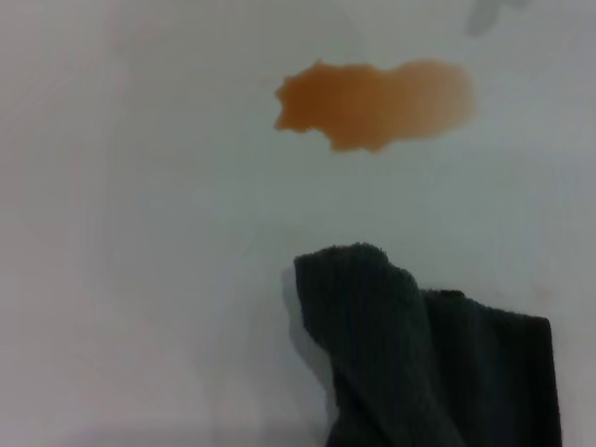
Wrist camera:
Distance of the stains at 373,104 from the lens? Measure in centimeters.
Close to 26.4 centimeters.
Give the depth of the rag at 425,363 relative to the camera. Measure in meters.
The depth is 0.196 meters.
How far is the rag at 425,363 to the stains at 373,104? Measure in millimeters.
That's roughly 112 millimeters.
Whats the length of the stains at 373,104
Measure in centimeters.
That's around 7.9 centimeters.
